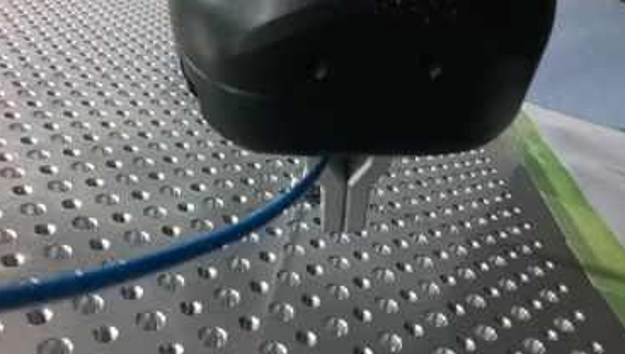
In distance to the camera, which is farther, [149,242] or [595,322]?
[595,322]

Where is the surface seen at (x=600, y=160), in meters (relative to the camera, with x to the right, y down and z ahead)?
(0.276, -0.015, 0.504)

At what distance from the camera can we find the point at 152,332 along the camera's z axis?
157mm

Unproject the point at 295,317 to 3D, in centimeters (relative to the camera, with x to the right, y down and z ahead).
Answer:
(-0.6, 4.9, 18.0)

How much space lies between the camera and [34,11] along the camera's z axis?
42.9 cm

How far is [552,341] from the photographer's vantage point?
0.686 ft

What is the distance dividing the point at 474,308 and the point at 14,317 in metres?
0.168

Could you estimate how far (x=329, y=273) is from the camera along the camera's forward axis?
209 millimetres

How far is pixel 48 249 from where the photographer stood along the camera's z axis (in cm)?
17.9

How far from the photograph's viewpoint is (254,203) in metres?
0.244

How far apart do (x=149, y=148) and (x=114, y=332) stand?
0.129m

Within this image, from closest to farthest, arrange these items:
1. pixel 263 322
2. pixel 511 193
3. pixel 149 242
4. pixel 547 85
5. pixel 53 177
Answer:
pixel 263 322 → pixel 149 242 → pixel 53 177 → pixel 511 193 → pixel 547 85

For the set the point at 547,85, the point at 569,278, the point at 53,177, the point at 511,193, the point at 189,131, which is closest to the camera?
the point at 53,177

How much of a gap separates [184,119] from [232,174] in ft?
0.221

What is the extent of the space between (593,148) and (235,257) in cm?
46.5

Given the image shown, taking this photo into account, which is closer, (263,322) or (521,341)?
(263,322)

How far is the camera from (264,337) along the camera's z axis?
168 mm

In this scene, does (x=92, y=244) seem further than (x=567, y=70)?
No

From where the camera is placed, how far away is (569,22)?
94.1cm

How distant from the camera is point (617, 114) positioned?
2.402ft

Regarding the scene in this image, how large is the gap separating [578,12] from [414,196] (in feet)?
2.856

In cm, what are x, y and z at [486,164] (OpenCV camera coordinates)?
(12.9, -0.9, 38.8)

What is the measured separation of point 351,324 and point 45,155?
0.157 m
